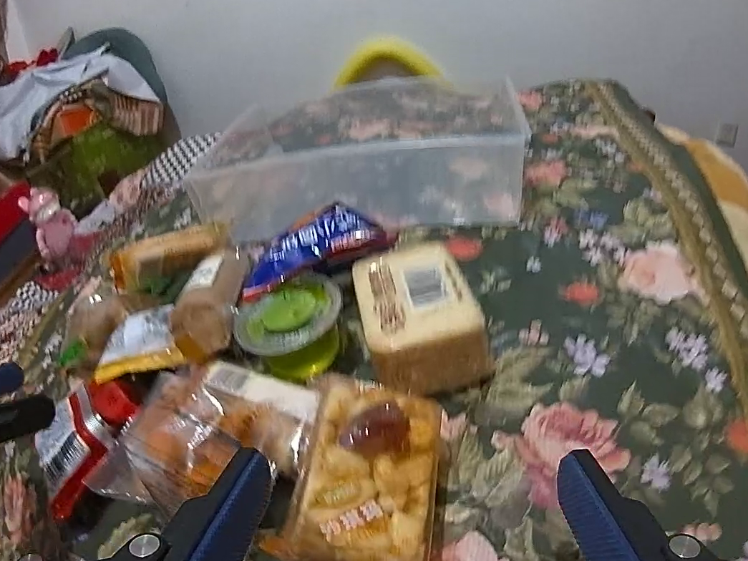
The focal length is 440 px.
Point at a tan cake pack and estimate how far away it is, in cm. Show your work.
Pixel: (425, 315)
Opposite edges: (364, 332), (480, 308)
Apparent span = sqrt((480 - 364)^2 + (332 - 308)^2) = 118 px
True span ≈ 5.5 cm
Distance from the camera = focal length * true span / apparent span = 440 * 5.5 / 118 = 20.5 cm
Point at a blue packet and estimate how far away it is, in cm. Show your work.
Pixel: (318, 243)
Opposite edges: (255, 265), (374, 221)
Apparent span = sqrt((374 - 255)^2 + (265 - 221)^2) = 127 px
True span ≈ 7.9 cm
Distance from the camera = focal length * true span / apparent span = 440 * 7.9 / 127 = 27.4 cm
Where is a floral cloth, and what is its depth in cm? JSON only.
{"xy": [604, 372], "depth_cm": 20.4}
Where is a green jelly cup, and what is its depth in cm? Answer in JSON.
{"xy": [289, 322], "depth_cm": 21.4}
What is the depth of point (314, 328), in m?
0.208
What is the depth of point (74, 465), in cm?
17.2
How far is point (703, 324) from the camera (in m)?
0.213
